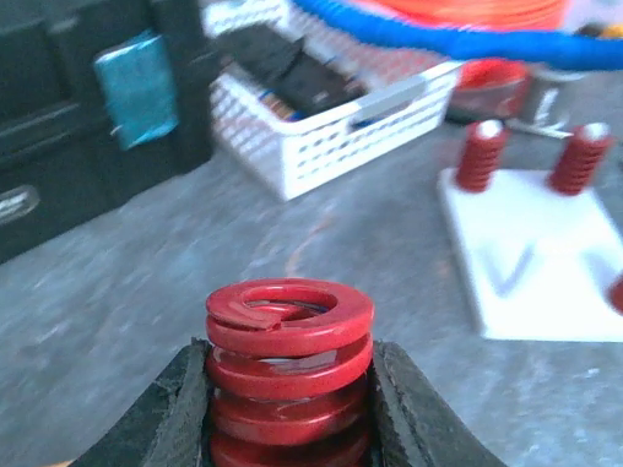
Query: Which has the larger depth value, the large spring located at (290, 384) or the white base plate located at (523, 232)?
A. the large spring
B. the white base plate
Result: B
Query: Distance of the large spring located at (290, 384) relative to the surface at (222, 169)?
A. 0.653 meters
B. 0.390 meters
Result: B
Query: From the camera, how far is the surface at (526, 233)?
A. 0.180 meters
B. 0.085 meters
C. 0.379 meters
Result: C
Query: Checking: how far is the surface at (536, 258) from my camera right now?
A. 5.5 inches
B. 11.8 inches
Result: B
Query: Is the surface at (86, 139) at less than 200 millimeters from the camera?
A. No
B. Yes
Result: A
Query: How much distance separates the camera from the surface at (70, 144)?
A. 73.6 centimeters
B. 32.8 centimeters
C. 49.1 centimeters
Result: B
